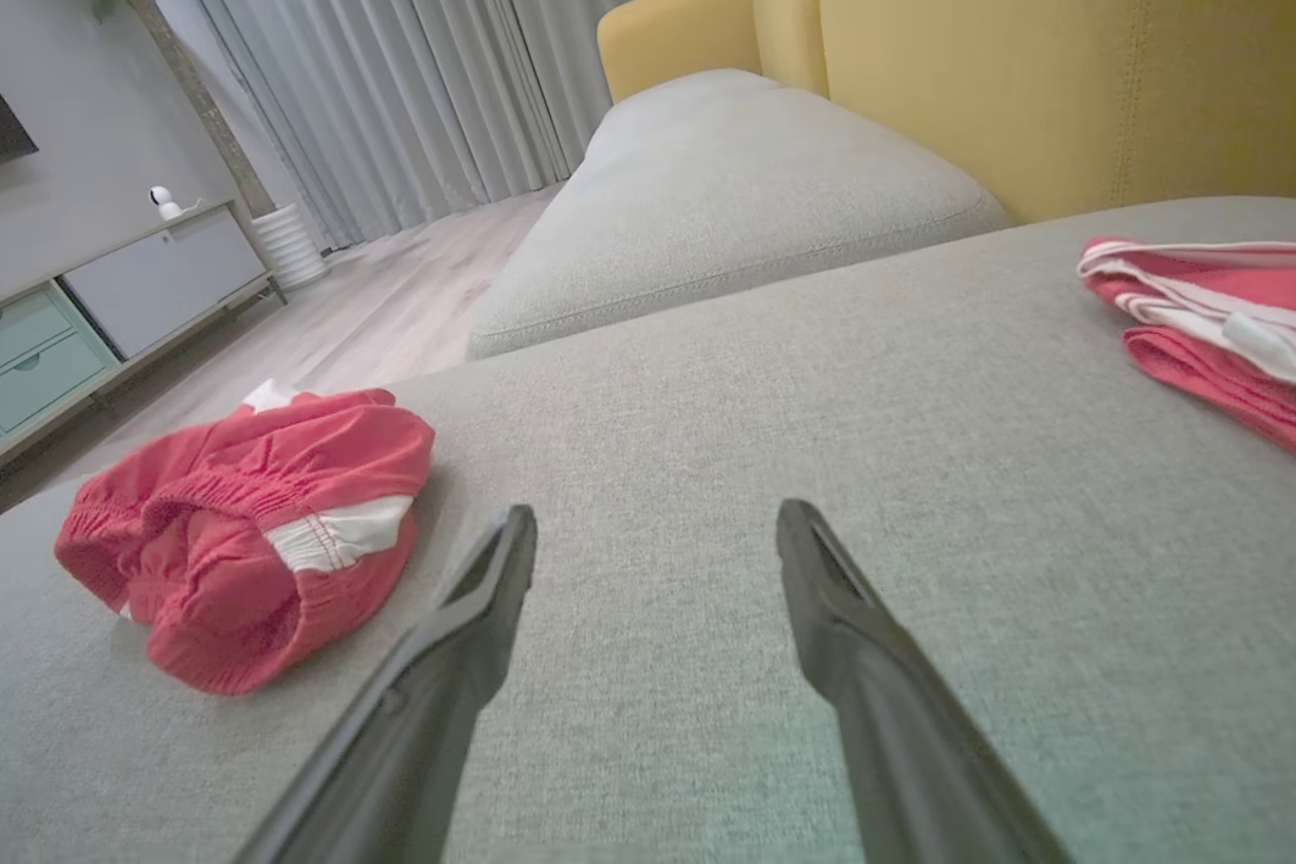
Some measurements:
Operator: For the garment at pixel (238, 539), is its width over 0.76 feet? Yes or no?
Robot: no
Operator: Tell me which of the yellow cushion at pixel (796, 24) and the plant at pixel (243, 173) is more distant from the lens. Use a full sentence.
Robot: Of the yellow cushion at pixel (796, 24) and the plant at pixel (243, 173), the more remote from the camera is the plant.
